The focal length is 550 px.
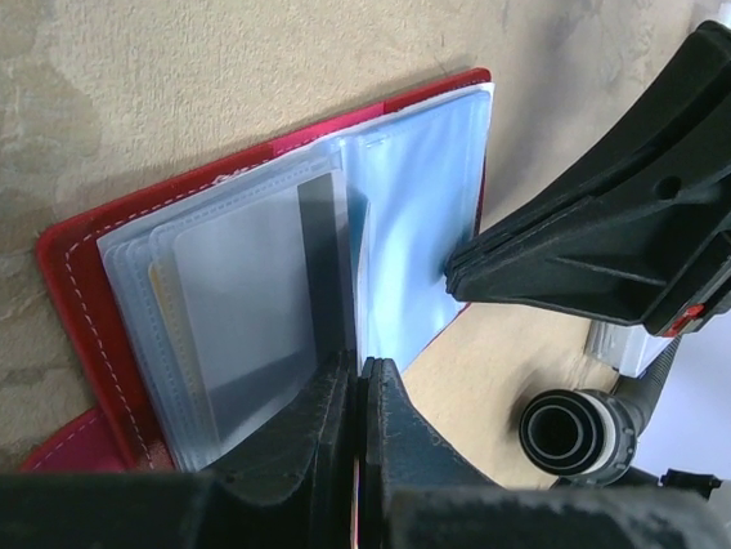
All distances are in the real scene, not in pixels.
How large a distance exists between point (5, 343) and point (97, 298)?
1.7 centimetres

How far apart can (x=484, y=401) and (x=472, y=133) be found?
167 millimetres

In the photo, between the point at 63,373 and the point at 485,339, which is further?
the point at 485,339

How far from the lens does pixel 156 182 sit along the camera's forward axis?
12.0 cm

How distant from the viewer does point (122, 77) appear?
0.356 ft

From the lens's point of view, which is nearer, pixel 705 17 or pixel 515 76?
pixel 515 76

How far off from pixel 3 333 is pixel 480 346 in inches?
8.72

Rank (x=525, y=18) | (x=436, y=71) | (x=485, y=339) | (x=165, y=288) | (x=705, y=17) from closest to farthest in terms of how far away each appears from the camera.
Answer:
(x=165, y=288) < (x=436, y=71) < (x=525, y=18) < (x=485, y=339) < (x=705, y=17)

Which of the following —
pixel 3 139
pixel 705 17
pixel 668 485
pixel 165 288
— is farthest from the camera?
pixel 668 485

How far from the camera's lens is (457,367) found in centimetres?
26.7

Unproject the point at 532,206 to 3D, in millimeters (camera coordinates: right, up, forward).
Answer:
(62, 25, 202)

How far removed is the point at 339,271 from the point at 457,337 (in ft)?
0.378

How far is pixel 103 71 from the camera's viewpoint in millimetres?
106

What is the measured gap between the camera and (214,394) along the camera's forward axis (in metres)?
0.136

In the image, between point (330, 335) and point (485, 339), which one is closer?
point (330, 335)

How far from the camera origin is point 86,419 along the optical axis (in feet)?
0.392

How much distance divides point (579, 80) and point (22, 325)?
0.287 metres

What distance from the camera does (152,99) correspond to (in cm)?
11.4

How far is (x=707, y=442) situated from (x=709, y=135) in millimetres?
837

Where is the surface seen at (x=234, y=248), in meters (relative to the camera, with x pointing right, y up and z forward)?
(-0.030, 0.006, 0.130)

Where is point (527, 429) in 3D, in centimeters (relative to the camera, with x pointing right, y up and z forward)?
(10.0, -9.6, 33.7)

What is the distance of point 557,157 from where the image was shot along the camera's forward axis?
11.83 inches

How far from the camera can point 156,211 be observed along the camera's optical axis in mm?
117
